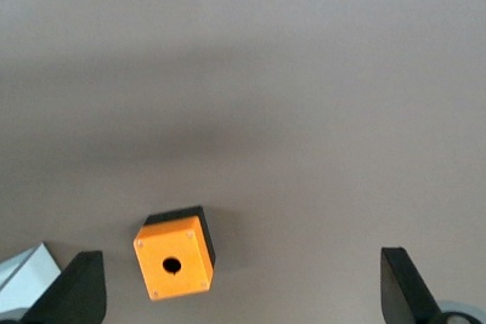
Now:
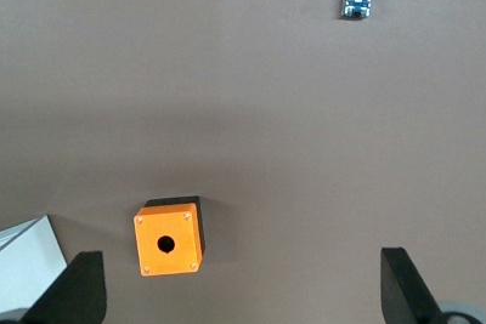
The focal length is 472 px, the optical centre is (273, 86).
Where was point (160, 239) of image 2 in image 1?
[165, 261]
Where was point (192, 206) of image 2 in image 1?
[195, 221]
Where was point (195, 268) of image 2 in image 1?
[206, 286]
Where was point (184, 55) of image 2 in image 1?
[163, 56]
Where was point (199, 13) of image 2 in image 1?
[174, 8]
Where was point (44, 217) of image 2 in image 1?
[41, 245]
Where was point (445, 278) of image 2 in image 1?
[474, 261]
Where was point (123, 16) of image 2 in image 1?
[89, 21]
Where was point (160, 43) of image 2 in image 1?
[136, 46]
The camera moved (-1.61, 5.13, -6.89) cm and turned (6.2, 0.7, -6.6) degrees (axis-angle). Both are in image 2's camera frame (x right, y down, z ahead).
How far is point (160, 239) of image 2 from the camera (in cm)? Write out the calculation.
Match in image 1: (165, 261)
Lens distortion: small
Without the rotation = (165, 261) rotated by (-6.2, -0.7, 6.6) degrees = (130, 307)
Shift in y = 307 - 239 = 68 px
Pixels from centre = 307 - 86 = 221 px
Depth = (focal length × move down - pixels from centre × move ahead) / shift = (472 × 5.13 - 221 × (-6.89)) / 68 = (2421.36 - (-1522.69)) / 68 = 3944.05 / 68 = 58.0 cm
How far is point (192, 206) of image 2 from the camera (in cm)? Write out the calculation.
Match in image 1: (195, 221)
Lens distortion: small
Without the rotation = (195, 221) rotated by (-6.2, -0.7, 6.6) degrees = (167, 268)
Shift in y = 268 - 206 = 62 px
Pixels from centre = 268 - 86 = 182 px
Depth = (focal length × move down - pixels from centre × move ahead) / shift = (472 × 5.13 - 182 × (-6.89)) / 62 = (2421.36 - (-1253.98)) / 62 = 3675.34 / 62 = 59.3 cm
